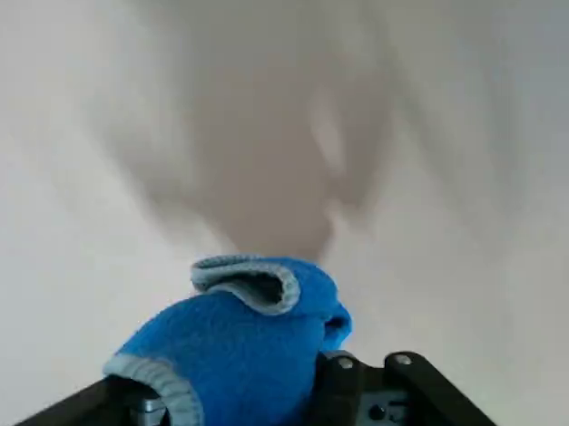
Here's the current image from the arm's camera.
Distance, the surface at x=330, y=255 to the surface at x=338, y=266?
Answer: 0.3 inches
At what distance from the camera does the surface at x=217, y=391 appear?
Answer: 3.4 inches
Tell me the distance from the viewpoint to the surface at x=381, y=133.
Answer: 6.4 inches
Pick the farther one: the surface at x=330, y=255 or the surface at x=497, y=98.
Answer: the surface at x=330, y=255
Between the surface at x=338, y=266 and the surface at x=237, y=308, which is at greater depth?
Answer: the surface at x=338, y=266
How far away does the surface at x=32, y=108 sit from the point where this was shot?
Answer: 6.1 inches
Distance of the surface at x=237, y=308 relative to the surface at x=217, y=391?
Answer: 1.0 inches
